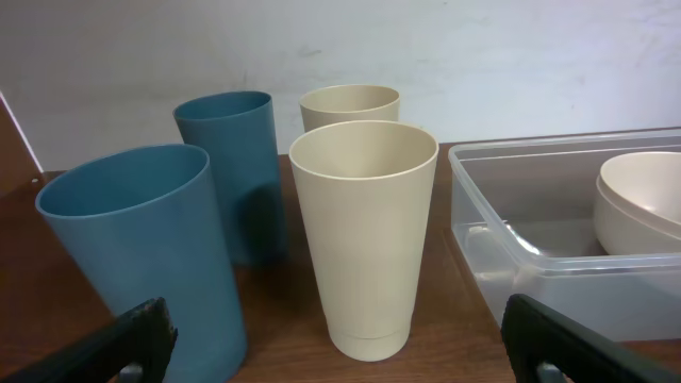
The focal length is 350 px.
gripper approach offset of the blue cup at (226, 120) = 0.208 m
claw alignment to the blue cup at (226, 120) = left by 0.094 m, then up by 0.001 m
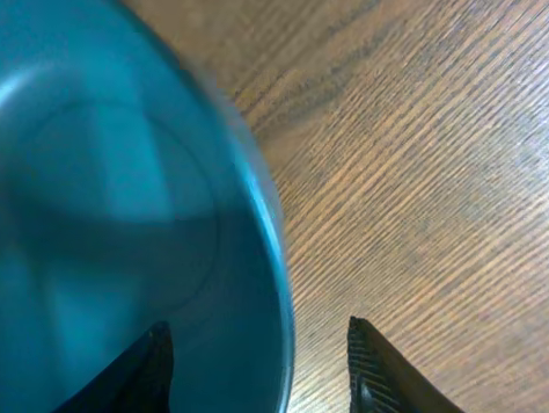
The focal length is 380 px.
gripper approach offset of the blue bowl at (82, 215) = 0.067 m
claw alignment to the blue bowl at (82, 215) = left by 0.070 m, then up by 0.002 m
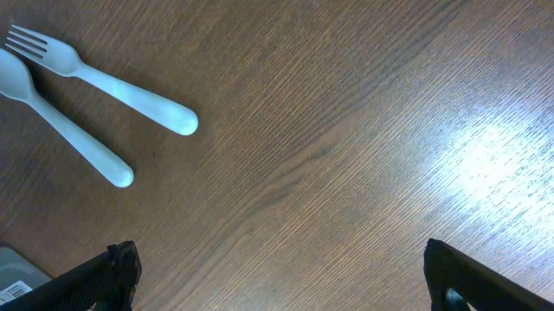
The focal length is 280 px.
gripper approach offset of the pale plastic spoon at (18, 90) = 0.157 m
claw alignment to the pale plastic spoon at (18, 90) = left by 0.212 m, then up by 0.024 m
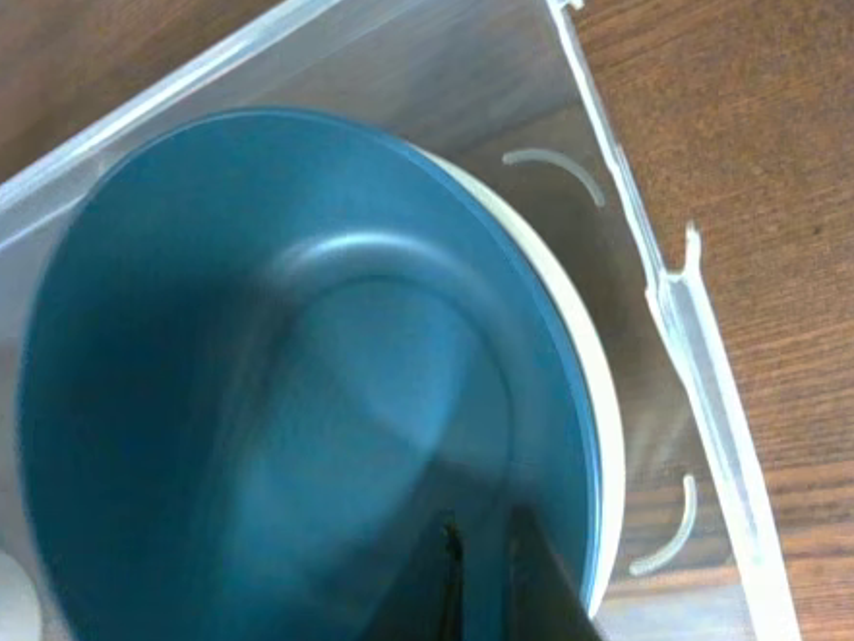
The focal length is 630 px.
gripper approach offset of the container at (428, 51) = 0.175 m
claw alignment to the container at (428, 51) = left by 0.014 m, then up by 0.063 m
